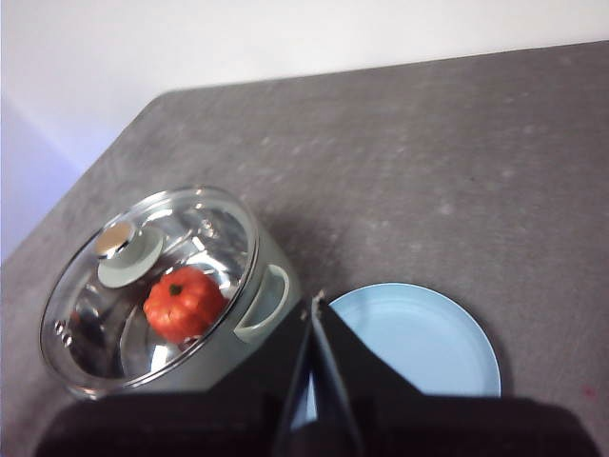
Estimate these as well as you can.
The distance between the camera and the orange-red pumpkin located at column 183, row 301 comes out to 43 centimeters.
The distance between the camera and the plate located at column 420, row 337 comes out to 43 centimeters.
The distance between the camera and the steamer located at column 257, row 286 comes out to 39 centimeters.
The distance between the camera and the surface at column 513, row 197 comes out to 50 centimeters.
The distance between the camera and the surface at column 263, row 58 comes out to 88 centimeters.
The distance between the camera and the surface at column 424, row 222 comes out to 52 centimeters.
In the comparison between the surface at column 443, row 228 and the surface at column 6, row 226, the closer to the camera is the surface at column 443, row 228.
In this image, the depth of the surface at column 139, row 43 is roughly 96 centimeters.
